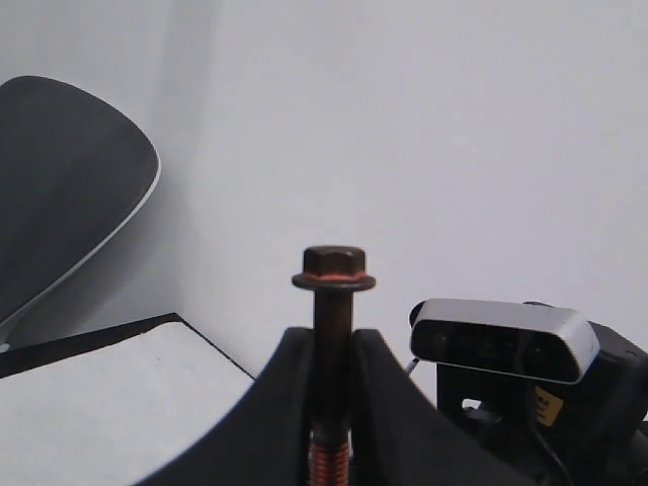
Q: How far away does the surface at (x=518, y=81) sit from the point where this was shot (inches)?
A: About 25.8 in
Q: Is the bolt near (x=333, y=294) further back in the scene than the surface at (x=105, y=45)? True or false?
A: False
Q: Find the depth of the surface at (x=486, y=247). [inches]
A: About 27.4 in
